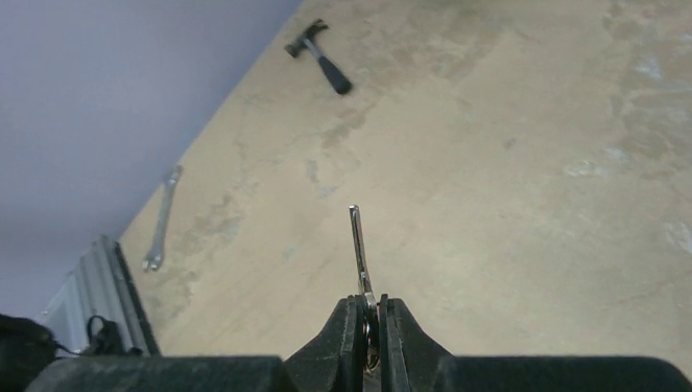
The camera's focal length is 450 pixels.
farther from camera (the spot at 6,91 vs the spot at 432,161)	The spot at 6,91
distance the spot at 6,91 to the spot at 556,29	64.7 cm
camera depth of the spot at 397,77	47.7 cm
depth of the spot at 186,177	67.2 cm
viewer distance to the spot at 166,108	70.2 cm
direct distance the spot at 397,77–the spot at 544,143	19.4 cm
the spot at 166,108 ↔ the spot at 186,177 distance	11.6 cm
camera depth of the spot at 544,143	33.2 cm
